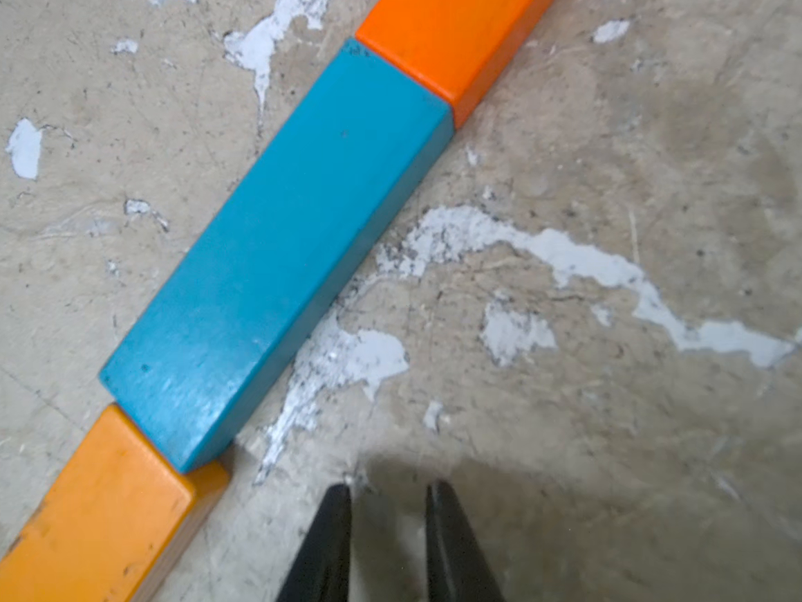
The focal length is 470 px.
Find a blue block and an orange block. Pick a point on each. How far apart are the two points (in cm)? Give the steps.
Blue block: at (219, 333), depth ≈ 9.8 cm
Orange block: at (454, 16), depth ≈ 10.1 cm
Offset in the image plane ≈ 8.1 cm
Depth offset = 10.1 - 9.8 = 0.3 cm
Total distance = √(offset in the image plane² + depth offset²) = √(8.1² + 0.3²) = 8.1 cm
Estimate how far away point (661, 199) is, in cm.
10.1
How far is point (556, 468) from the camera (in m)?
0.096
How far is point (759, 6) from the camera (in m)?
0.104
